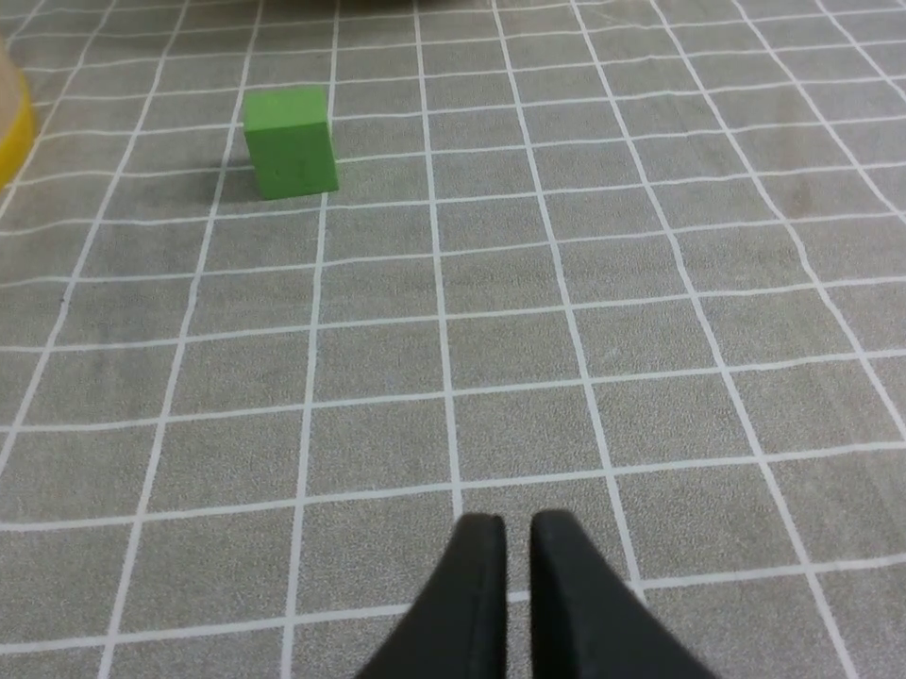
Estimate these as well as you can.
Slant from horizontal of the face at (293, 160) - 89 degrees
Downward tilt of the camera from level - 42 degrees
